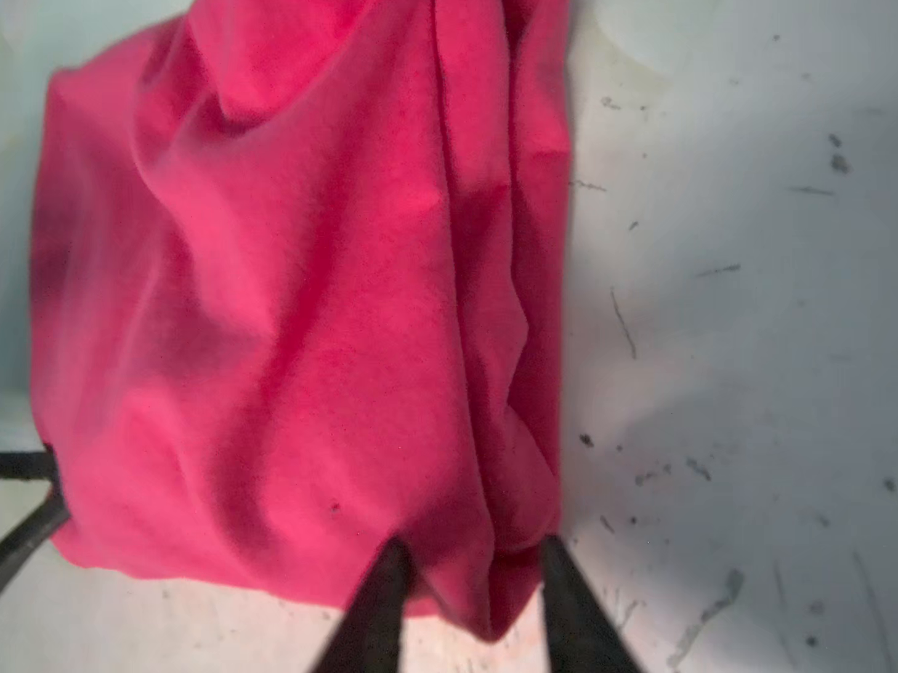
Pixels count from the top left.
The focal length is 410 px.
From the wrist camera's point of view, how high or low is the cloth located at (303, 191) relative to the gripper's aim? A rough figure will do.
0.07 metres up
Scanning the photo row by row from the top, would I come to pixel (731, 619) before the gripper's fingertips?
no
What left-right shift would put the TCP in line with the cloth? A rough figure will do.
0.04 metres to the left
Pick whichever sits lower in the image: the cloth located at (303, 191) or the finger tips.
the finger tips
